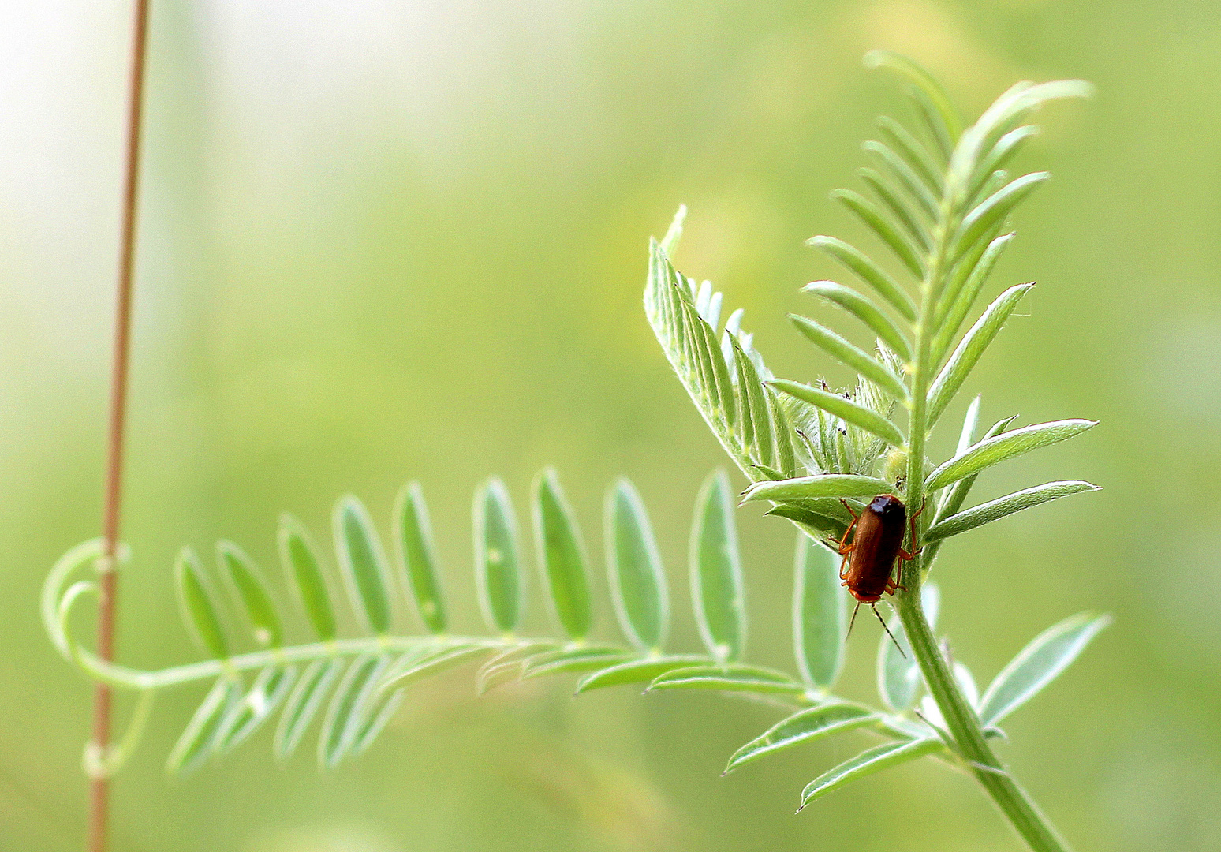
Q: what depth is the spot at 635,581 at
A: 151mm, roughly.
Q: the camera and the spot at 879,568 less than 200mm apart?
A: Yes.
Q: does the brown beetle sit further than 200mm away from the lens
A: No.
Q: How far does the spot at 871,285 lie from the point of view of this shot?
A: Roughly 99mm.
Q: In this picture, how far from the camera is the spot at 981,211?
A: Around 95mm.
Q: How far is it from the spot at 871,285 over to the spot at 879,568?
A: Estimated: 21mm.
